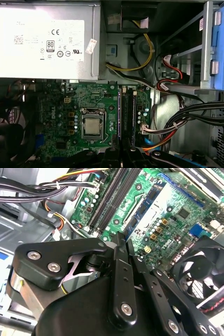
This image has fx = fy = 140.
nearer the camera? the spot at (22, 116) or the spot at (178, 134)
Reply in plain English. The spot at (22, 116) and the spot at (178, 134) differ in depth, and the closer of them is the spot at (22, 116).
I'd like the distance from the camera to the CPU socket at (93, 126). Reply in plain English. Judging by eye, the CPU socket at (93, 126) is 28.3 cm from the camera.
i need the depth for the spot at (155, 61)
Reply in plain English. The camera's distance to the spot at (155, 61) comes out to 28.2 cm.
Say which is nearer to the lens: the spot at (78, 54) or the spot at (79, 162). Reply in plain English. Of the spot at (79, 162) and the spot at (78, 54), the one nearer the lens is the spot at (79, 162).
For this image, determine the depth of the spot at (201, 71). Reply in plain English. From the viewpoint of this photo, the spot at (201, 71) is 13.8 cm away.
